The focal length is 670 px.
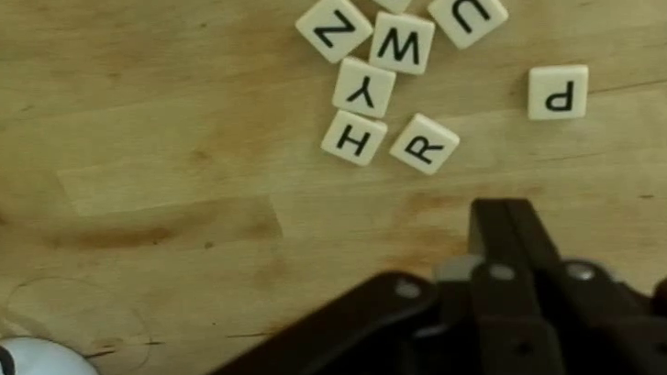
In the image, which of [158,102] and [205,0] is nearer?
[205,0]

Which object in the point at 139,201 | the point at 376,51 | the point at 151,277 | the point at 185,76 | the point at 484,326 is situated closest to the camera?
the point at 484,326

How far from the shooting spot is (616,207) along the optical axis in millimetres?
248

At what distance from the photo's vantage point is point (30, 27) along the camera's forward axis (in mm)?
236

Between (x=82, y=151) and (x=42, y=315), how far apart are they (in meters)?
0.105

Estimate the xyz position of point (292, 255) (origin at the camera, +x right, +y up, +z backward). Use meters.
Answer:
(-0.017, -0.028, -0.284)

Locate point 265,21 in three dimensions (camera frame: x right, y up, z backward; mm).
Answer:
(-22, 55, -223)

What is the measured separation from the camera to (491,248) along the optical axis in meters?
0.138

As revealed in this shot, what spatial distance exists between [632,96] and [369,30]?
91 millimetres

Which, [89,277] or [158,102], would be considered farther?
[89,277]

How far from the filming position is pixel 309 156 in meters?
0.253

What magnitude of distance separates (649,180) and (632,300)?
13.9 cm

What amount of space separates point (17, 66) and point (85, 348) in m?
0.153

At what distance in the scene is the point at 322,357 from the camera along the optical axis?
10.2 centimetres

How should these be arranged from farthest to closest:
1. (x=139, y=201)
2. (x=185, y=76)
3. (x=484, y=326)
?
(x=139, y=201) → (x=185, y=76) → (x=484, y=326)

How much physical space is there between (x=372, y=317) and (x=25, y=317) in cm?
26.8

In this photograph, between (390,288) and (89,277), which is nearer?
(390,288)

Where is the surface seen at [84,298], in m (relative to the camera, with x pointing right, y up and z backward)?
(-0.113, -0.051, -0.316)

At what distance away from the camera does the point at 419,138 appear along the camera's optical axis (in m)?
0.237

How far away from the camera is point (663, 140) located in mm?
229

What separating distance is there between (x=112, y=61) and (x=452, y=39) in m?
0.118

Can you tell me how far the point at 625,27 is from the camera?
20.7cm

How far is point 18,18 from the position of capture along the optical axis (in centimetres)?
23.4
